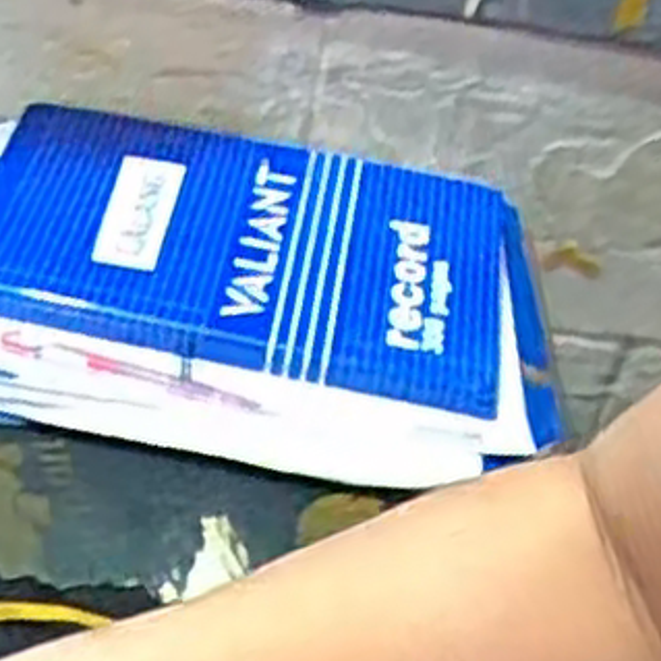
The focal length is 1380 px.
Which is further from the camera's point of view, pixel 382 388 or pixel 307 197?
pixel 307 197

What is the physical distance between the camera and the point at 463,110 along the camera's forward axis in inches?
32.04

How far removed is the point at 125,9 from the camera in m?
0.776

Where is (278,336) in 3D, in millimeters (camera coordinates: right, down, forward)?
(-26, 3, 695)

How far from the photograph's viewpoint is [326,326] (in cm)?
70.5

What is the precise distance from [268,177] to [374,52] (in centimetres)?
9.3

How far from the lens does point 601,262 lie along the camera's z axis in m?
0.881

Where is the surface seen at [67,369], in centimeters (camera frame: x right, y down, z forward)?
(-12.7, 1.9, 65.7)

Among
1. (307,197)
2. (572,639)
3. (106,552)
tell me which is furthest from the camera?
(307,197)

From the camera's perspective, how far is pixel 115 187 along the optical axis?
2.487 feet

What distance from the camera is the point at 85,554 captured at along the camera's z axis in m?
0.604

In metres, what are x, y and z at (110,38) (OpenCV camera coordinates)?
(-0.128, -0.171, 0.790)

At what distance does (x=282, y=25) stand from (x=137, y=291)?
7.35 inches

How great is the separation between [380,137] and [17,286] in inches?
9.76

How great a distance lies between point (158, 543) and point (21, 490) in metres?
0.068

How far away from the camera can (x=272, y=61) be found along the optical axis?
794mm

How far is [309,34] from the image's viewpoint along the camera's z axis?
78.2 cm

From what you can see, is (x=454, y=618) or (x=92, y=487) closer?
(x=454, y=618)

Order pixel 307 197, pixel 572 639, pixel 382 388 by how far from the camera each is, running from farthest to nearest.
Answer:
pixel 307 197
pixel 382 388
pixel 572 639

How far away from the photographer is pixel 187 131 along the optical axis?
80.5 centimetres

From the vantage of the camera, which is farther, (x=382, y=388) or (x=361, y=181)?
(x=361, y=181)

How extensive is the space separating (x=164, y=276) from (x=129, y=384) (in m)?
0.075

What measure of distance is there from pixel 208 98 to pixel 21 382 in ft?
0.804
